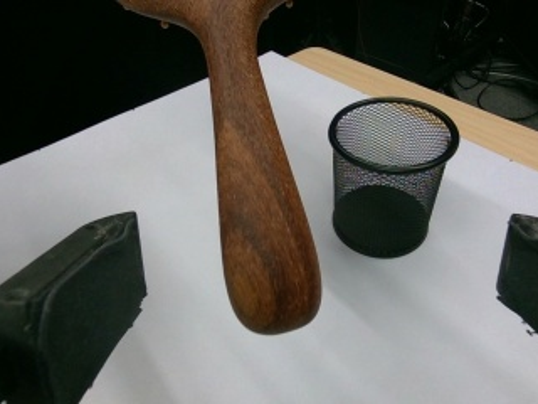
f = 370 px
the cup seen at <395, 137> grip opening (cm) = 7.3
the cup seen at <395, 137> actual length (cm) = 12.6
